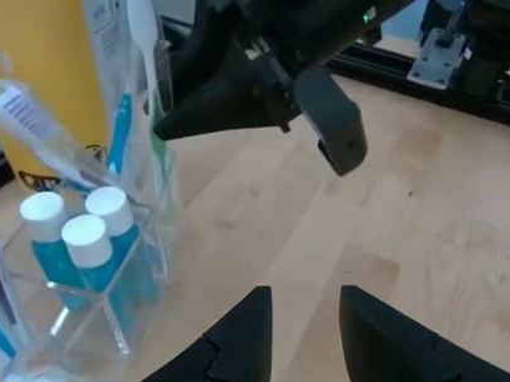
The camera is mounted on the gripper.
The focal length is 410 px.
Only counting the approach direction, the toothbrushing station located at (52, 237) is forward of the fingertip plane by 112 millimeters.
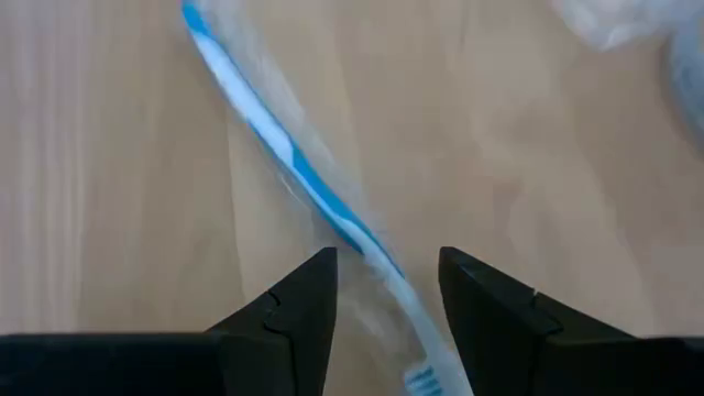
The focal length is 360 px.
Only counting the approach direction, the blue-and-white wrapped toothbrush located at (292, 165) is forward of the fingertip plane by 25 millimeters.
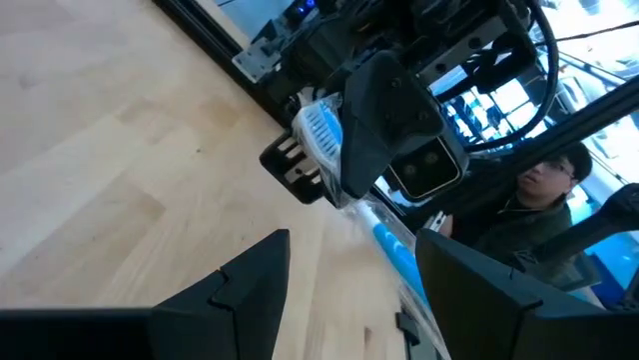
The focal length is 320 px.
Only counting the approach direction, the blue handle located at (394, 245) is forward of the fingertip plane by 22 millimeters.
